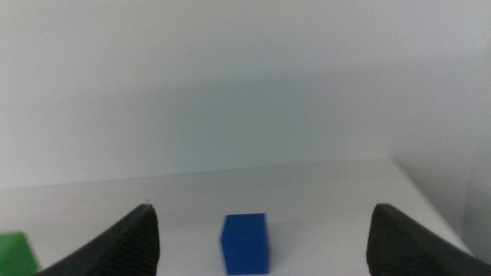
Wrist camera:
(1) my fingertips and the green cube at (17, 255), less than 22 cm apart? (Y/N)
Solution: N
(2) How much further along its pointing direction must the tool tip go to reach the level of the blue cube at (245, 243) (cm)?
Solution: 22.0 cm
